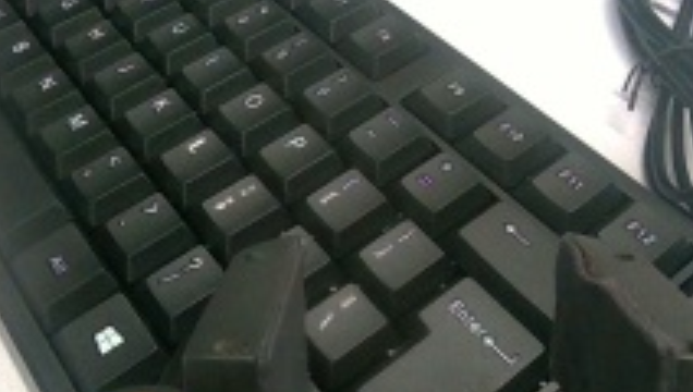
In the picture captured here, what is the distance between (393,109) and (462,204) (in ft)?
0.106

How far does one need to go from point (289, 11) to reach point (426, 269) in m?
0.099

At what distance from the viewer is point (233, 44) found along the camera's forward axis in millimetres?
199

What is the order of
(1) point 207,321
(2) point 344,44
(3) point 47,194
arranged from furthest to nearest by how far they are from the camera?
(2) point 344,44 → (3) point 47,194 → (1) point 207,321

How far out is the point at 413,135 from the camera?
0.167 metres

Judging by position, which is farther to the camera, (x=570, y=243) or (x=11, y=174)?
(x=11, y=174)

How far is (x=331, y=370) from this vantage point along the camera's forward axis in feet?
0.432

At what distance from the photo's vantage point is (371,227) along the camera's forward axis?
0.154 meters

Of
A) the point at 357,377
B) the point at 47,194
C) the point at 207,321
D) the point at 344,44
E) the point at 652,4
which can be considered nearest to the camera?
the point at 207,321

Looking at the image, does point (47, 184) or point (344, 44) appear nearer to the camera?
point (47, 184)

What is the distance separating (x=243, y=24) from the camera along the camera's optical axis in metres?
0.198

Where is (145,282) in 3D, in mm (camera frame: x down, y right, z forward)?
(18, -42, 148)

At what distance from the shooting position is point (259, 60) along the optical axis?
0.191 m

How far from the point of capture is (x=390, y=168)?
0.535ft

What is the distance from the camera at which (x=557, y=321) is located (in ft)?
0.313

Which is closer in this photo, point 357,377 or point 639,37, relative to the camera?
point 357,377

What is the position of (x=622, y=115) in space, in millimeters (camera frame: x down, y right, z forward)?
(-22, 78, 200)

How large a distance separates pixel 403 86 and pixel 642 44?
0.261 feet

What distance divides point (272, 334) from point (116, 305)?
0.261 ft

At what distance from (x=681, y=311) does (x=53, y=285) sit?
0.123 metres

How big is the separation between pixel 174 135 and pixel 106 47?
0.041m

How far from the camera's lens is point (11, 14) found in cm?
21.1

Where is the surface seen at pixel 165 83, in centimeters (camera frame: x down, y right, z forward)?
(-2.9, -4.7, 18.8)
